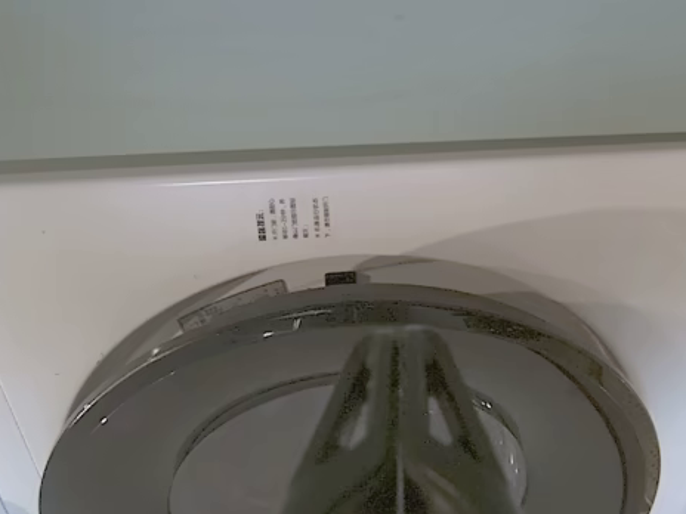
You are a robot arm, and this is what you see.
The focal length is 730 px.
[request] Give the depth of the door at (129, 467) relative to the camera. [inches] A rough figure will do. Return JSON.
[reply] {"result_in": 21}
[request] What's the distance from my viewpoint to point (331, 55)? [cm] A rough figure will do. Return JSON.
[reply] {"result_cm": 40}
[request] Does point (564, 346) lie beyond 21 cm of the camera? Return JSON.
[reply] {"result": true}
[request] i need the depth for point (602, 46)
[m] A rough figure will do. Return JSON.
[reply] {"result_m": 0.40}
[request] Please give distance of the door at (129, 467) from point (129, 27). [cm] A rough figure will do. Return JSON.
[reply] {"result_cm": 32}
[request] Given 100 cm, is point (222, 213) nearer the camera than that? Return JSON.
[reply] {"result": true}
